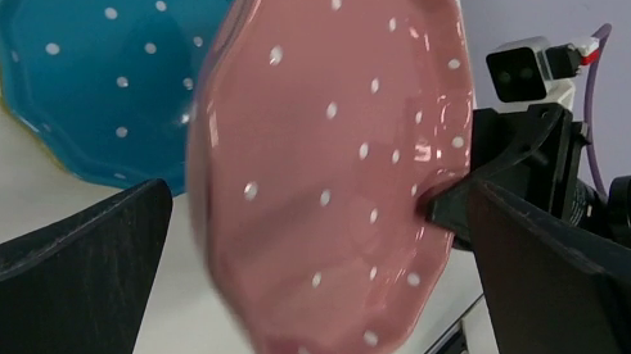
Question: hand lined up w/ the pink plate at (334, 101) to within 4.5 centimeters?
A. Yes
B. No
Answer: A. Yes

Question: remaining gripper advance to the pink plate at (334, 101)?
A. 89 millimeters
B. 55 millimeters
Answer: B. 55 millimeters

